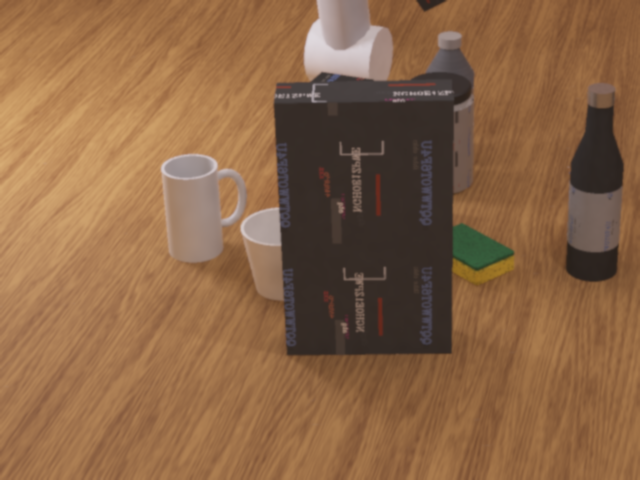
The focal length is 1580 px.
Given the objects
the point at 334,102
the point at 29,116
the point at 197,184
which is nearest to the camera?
the point at 334,102

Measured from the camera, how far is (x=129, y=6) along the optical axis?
2682 millimetres

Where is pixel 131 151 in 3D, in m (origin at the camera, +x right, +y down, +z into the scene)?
(-0.261, -0.122, 2.181)

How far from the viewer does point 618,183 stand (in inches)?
70.03

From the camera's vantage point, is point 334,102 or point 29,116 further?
point 29,116

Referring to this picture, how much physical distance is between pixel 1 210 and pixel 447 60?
2.003 feet

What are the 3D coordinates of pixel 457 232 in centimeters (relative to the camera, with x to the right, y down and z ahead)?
(16.5, -0.9, 189.2)

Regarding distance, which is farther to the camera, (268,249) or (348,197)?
(268,249)

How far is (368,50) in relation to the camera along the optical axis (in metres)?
2.121

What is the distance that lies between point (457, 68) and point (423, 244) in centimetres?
47.5

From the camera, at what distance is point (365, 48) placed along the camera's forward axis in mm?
2123

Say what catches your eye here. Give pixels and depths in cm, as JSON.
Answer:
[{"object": "bottle", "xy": [595, 193], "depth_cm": 177.5}, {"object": "box", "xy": [366, 215], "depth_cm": 162.8}]

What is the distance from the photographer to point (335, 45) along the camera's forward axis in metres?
2.132

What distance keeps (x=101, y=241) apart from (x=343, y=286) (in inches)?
16.33

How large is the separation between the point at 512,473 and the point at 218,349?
379mm

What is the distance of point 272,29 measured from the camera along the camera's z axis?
2.566 m

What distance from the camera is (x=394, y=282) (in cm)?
166.6

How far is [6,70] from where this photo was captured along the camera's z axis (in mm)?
2452
